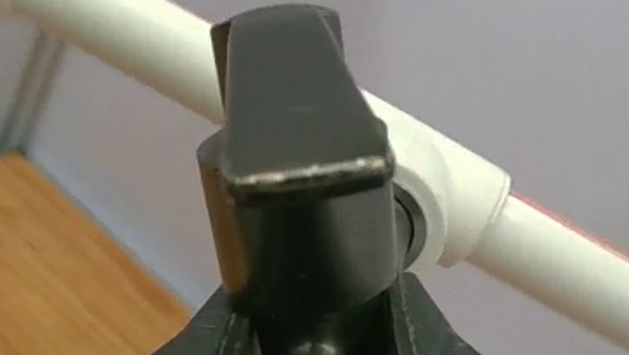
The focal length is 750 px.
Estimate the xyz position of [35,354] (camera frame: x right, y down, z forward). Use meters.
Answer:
(-0.236, 0.149, 0.622)

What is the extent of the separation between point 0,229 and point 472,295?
466 mm

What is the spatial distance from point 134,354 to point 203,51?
1.725 ft

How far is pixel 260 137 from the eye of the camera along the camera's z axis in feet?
0.373

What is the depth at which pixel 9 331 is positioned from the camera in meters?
0.629

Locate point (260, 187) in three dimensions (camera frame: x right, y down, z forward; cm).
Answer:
(-0.8, 0.2, 10.4)

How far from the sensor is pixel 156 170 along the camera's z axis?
82.0 centimetres

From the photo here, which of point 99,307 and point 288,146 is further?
point 99,307

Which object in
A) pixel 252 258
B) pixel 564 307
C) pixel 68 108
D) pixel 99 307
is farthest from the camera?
pixel 68 108

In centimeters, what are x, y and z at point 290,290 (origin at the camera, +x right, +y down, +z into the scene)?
(-0.4, 1.7, 11.3)

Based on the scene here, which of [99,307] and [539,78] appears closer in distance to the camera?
[539,78]

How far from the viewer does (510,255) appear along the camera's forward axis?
0.212 meters

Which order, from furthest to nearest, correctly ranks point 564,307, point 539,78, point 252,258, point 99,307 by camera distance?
point 99,307 → point 539,78 → point 564,307 → point 252,258

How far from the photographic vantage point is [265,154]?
0.110m

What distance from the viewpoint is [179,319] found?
762 mm

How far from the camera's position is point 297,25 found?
0.502 ft

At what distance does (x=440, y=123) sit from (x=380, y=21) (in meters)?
0.110

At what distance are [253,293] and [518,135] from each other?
551mm

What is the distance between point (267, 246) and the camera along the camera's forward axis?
0.357ft

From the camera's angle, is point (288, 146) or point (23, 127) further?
point (23, 127)

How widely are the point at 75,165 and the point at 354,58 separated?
14.91 inches

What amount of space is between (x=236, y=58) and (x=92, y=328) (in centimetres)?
60.1

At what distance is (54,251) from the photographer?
0.755 metres
